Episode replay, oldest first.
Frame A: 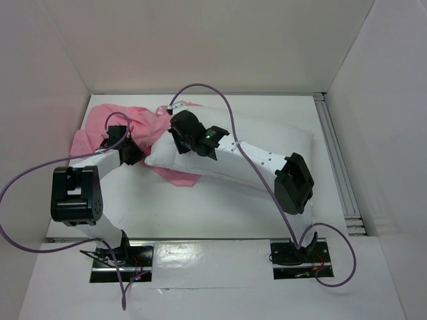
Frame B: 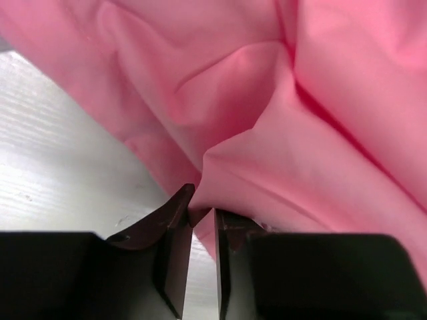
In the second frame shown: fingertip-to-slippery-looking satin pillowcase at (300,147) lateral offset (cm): 4.2 to the right
